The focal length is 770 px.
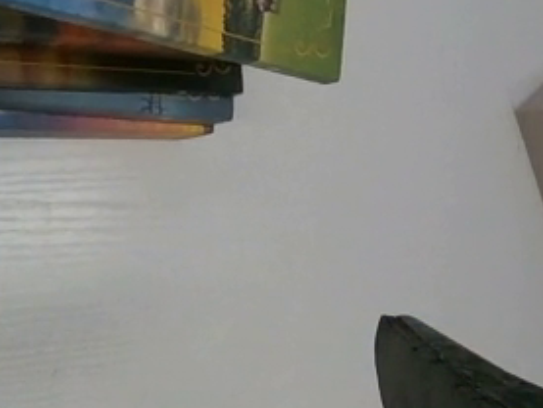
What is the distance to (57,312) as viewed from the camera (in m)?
0.300

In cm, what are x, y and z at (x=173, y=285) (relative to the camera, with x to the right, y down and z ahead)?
(-4.4, 3.6, 34.0)

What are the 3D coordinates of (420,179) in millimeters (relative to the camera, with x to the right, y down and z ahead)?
(87, -14, 465)

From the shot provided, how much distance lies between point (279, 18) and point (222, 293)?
5.80 inches

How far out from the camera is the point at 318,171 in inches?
15.99

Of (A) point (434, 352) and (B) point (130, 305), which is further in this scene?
(B) point (130, 305)

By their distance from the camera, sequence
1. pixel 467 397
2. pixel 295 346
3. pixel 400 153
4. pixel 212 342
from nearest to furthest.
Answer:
pixel 467 397 → pixel 212 342 → pixel 295 346 → pixel 400 153

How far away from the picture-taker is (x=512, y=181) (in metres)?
0.534

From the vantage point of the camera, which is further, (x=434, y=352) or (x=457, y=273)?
(x=457, y=273)

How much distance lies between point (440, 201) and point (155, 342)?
8.65 inches

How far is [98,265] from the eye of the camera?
1.030 feet

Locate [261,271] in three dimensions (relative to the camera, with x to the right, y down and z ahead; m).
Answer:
(-0.005, 0.033, 0.375)

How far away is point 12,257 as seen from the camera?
28.8cm

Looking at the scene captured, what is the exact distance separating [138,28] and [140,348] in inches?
6.15

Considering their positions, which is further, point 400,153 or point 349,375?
point 400,153

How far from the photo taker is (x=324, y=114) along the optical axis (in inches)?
16.21

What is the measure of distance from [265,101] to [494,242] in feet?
0.697

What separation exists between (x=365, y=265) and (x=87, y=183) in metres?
0.177

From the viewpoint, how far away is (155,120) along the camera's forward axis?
0.304 m

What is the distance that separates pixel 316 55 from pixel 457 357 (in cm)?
16.7

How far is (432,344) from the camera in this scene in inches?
4.88

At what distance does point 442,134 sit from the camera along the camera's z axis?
0.482 m

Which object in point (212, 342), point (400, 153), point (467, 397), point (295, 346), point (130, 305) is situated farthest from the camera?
point (400, 153)
